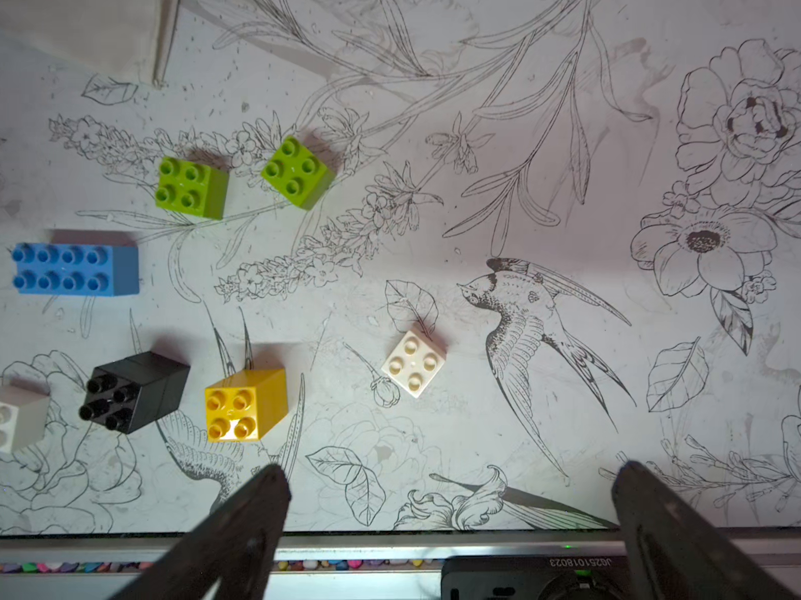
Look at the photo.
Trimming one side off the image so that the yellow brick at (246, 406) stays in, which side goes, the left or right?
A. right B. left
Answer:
A
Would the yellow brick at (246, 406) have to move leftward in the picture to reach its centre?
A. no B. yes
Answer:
A
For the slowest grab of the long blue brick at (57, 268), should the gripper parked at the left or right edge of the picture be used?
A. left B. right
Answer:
B
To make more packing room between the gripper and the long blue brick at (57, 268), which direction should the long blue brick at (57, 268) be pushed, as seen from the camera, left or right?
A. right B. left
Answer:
B
